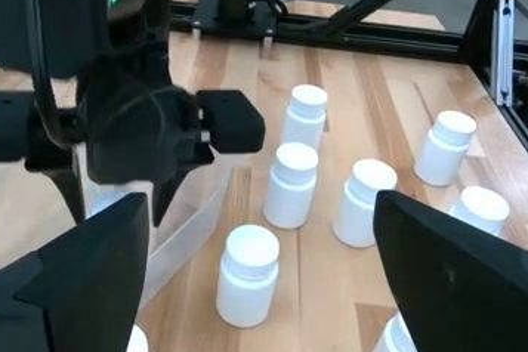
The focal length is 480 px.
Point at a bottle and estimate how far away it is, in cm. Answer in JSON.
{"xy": [252, 253], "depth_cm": 31.4}
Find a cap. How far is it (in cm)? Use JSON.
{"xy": [454, 126], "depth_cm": 45.9}
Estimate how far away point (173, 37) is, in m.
0.722
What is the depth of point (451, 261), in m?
0.076
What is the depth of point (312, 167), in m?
0.392
